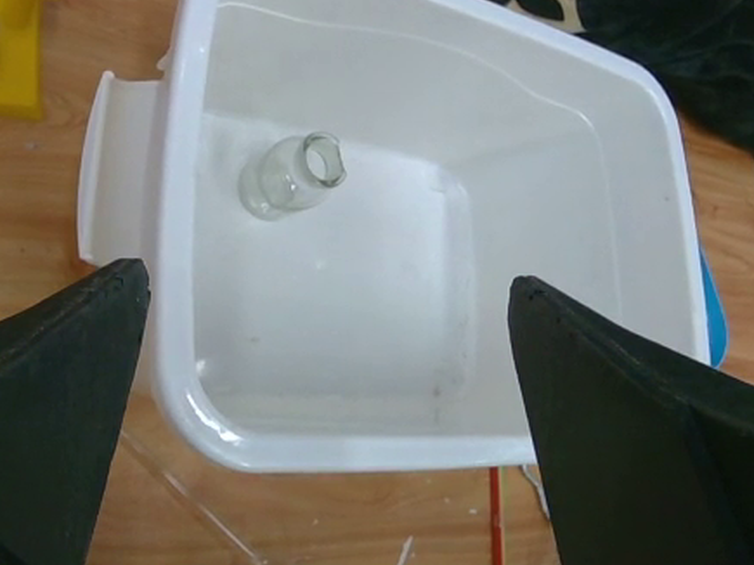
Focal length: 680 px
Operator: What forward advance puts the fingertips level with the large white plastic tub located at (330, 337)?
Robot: I'd say 14.6 cm.
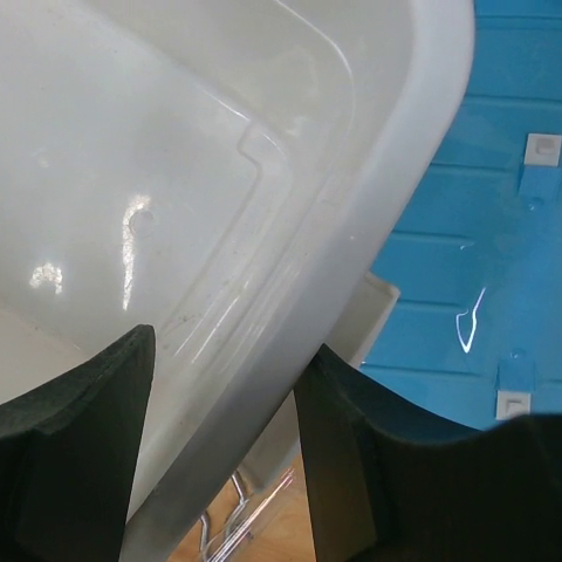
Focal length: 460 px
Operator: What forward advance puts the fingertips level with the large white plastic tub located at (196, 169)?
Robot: I'd say 15.6 cm.
